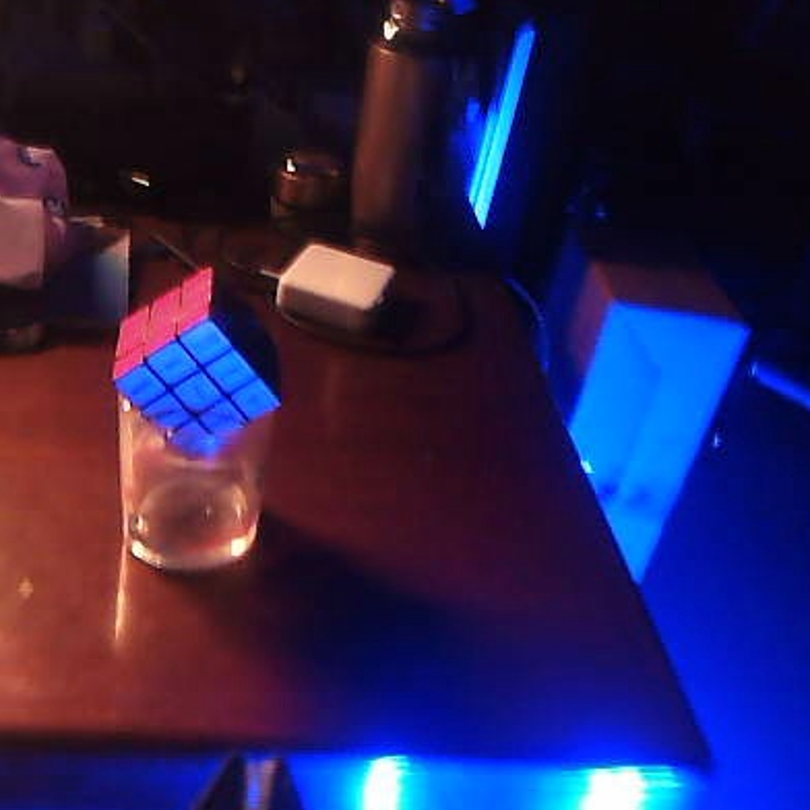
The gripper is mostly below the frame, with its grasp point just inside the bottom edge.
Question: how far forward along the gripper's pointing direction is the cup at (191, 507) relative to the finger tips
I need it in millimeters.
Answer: It's 323mm.

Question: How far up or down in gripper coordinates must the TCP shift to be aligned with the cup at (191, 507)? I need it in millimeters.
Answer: Move 200mm down.

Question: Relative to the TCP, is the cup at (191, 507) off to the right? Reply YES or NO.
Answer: NO

